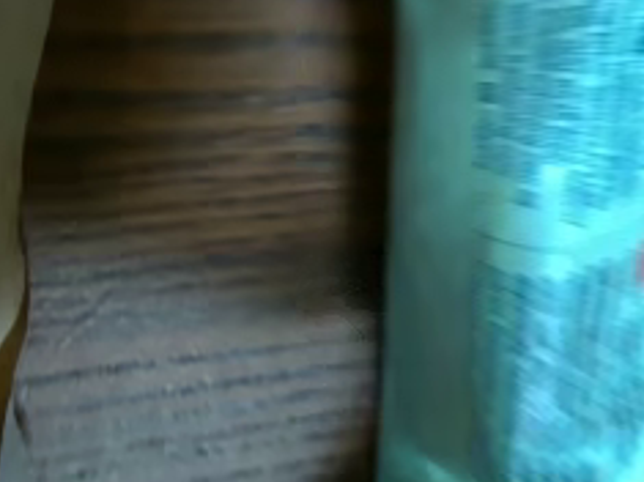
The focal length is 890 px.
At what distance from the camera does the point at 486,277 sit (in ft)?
0.270

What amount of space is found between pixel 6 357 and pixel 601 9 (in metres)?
0.072

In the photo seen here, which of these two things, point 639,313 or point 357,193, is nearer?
point 639,313

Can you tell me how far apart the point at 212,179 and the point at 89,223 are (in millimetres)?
14

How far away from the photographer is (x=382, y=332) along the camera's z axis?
0.117m

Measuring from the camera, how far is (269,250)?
0.356 ft

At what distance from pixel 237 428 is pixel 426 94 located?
5.6cm

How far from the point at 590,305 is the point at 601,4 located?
0.028 metres

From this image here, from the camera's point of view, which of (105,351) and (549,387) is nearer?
(549,387)

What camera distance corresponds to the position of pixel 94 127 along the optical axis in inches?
3.91

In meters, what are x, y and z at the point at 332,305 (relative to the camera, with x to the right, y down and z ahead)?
(0.002, 0.008, 0.114)

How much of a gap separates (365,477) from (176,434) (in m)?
0.028

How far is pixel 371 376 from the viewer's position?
11.9 centimetres

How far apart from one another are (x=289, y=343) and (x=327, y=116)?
1.17 inches

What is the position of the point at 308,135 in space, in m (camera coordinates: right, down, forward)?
(-0.001, -0.012, 0.104)

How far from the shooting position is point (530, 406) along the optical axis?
0.282 ft

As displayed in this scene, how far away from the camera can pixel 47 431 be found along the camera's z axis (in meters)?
0.113

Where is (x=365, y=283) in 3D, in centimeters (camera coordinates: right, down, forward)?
(0.6, 0.5, 11.3)

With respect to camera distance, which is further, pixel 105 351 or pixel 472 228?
pixel 105 351

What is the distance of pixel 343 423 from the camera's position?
0.122 m

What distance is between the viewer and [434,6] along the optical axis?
7.9 cm
